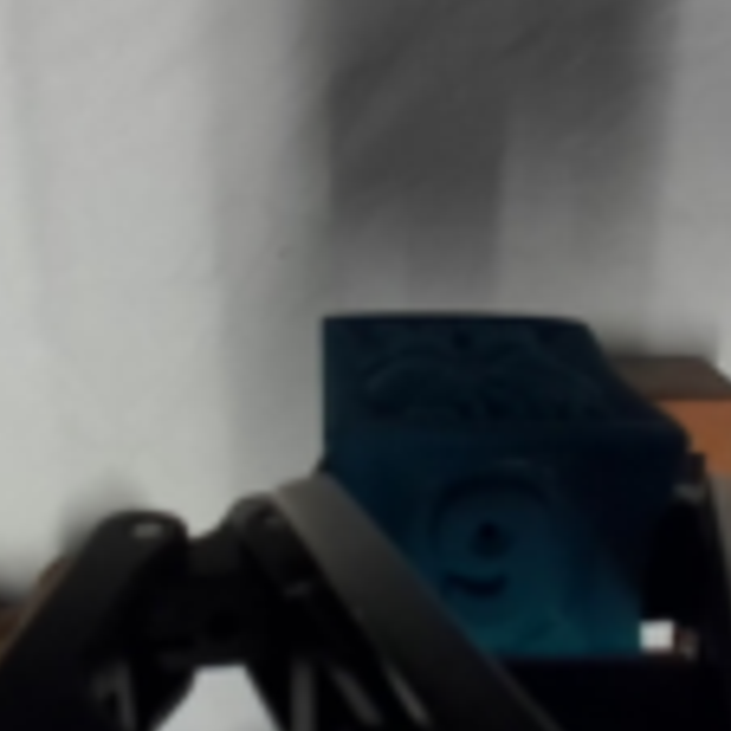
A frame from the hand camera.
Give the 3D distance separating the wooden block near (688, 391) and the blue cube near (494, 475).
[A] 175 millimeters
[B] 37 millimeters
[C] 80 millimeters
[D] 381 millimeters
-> [A]
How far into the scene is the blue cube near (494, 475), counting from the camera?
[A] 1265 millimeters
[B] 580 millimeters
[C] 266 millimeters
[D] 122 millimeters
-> [D]
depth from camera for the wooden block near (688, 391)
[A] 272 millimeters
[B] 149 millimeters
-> [A]
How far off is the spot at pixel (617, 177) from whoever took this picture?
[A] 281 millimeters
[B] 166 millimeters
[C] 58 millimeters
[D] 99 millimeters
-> [A]
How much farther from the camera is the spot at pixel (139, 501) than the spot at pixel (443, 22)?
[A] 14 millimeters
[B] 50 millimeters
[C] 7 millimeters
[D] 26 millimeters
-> [B]
